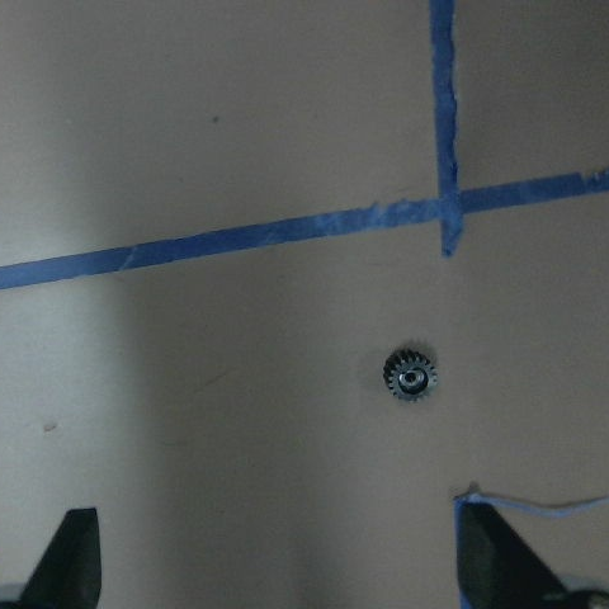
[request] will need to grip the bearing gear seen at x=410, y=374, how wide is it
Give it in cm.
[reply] 2.1 cm
